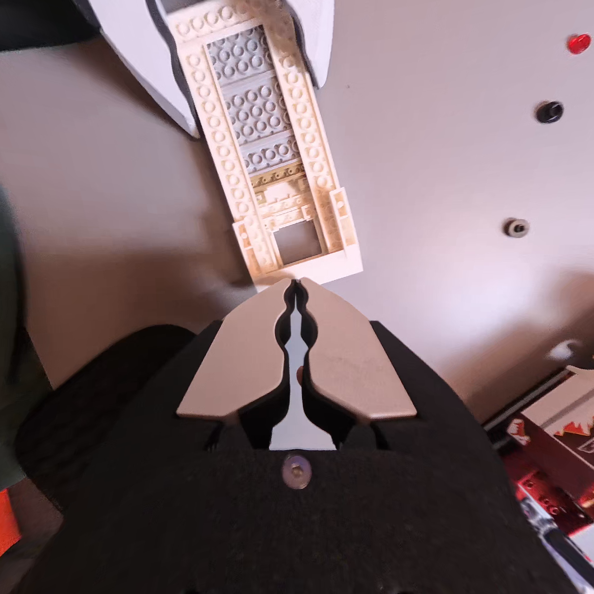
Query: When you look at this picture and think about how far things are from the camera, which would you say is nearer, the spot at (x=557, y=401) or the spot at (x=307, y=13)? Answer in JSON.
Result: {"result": "spot at (x=307, y=13)"}
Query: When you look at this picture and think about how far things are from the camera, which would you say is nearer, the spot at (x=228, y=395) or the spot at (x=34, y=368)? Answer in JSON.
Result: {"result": "spot at (x=228, y=395)"}
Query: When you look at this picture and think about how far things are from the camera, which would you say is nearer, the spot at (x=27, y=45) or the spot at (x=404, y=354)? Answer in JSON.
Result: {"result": "spot at (x=404, y=354)"}
